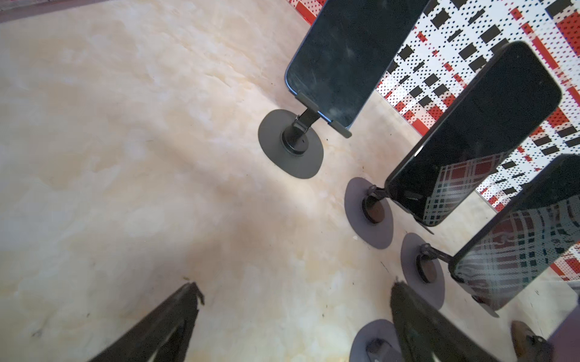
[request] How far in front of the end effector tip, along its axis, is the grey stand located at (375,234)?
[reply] The axial distance from the jaws to the grey stand located at (375,234) is 12.9 cm.
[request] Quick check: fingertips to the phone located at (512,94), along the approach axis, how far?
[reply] Moving straight along its axis, the tool tip reaches the level of the phone located at (512,94) after 11.4 cm.
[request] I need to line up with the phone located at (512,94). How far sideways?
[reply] Centering the tool tip on the phone located at (512,94) calls for a sideways translation of 18.1 cm to the right.
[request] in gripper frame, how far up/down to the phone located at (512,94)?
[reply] The up/down offset of the phone located at (512,94) from the tool axis, in the gripper's own frame, is 7.1 cm up.
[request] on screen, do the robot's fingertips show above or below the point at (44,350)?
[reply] In the picture, the robot's fingertips are above the point at (44,350).
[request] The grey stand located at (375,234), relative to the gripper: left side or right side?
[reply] In this image, the grey stand located at (375,234) sits on the gripper's right.
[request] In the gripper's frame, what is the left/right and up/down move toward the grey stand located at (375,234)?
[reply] In gripper coordinates, pointing the fingers straight at the grey stand located at (375,234) calls for a shift of 10.0 cm to the right and 7.8 cm down.
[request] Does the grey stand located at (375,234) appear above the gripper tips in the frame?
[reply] Yes.
